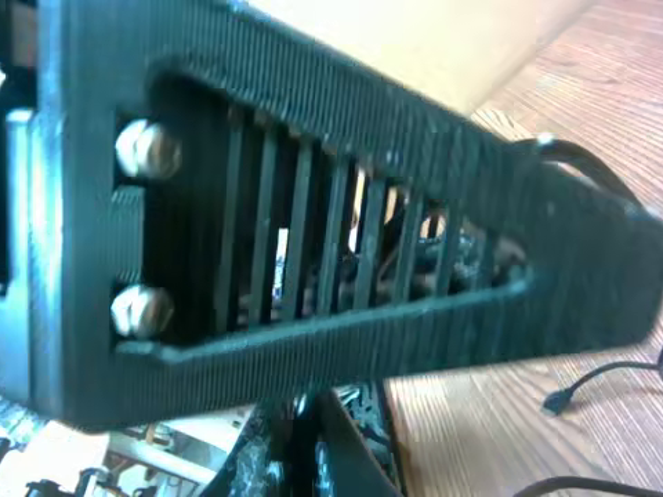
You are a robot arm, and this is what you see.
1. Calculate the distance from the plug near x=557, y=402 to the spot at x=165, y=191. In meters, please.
About 0.485 meters apart.
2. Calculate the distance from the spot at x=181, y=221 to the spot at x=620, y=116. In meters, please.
About 0.683 meters apart.
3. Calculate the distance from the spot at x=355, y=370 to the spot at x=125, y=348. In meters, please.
About 0.032 meters apart.
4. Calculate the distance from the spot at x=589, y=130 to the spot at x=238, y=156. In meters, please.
About 0.685 meters apart.
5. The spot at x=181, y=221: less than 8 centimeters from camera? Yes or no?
yes
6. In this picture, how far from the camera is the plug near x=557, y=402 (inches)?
Somewhere near 17.6 inches.
